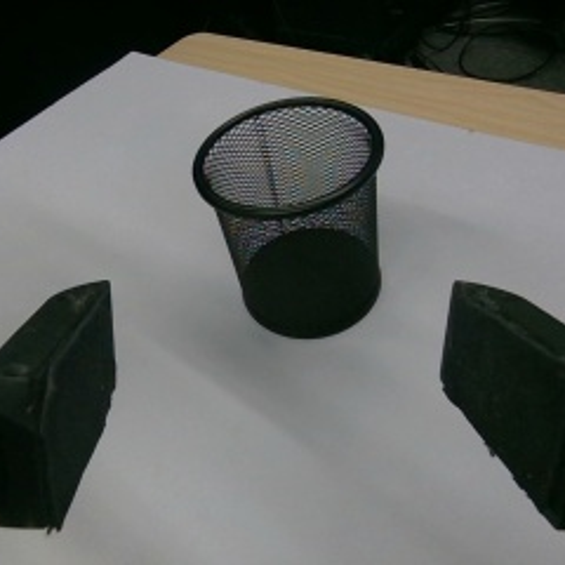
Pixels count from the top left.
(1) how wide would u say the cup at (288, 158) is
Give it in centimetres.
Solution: 7.4 centimetres.
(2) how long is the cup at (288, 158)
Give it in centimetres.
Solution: 12.6 centimetres.
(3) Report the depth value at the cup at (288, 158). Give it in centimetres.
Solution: 29.1 centimetres.
